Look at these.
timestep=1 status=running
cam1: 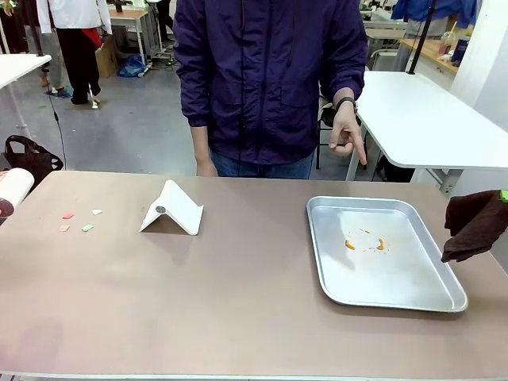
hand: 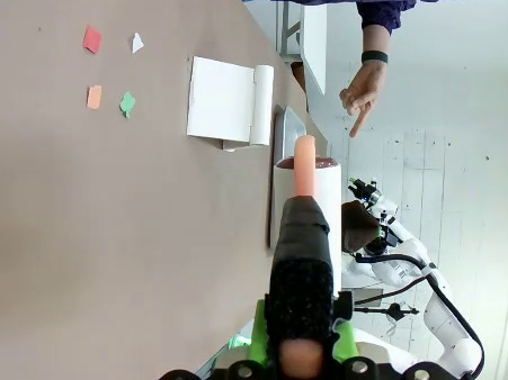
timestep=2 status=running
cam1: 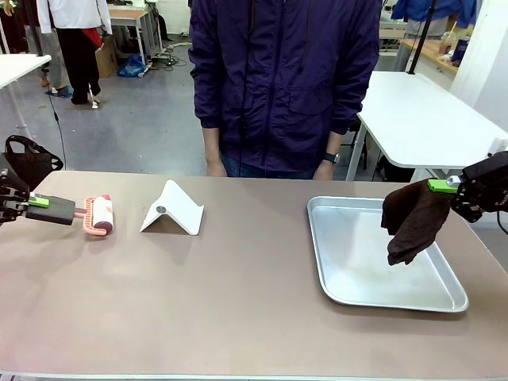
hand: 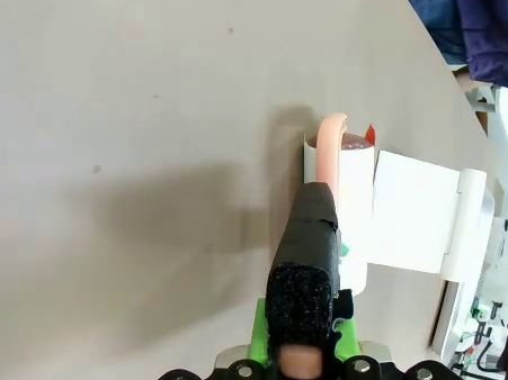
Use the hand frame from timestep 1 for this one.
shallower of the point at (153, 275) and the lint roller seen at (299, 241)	The lint roller seen at (299, 241).
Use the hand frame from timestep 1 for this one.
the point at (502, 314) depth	3.46 m.
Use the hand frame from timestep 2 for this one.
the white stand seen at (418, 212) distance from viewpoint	0.36 m.
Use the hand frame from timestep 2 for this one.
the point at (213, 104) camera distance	0.20 m.
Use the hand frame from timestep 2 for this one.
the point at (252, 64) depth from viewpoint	0.22 m.
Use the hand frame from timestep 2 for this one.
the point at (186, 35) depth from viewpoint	0.18 m.
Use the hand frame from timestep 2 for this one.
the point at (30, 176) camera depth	0.14 m.
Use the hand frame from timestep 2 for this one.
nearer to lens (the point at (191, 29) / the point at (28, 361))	The point at (28, 361).
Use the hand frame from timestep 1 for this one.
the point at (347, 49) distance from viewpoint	3.83 m.
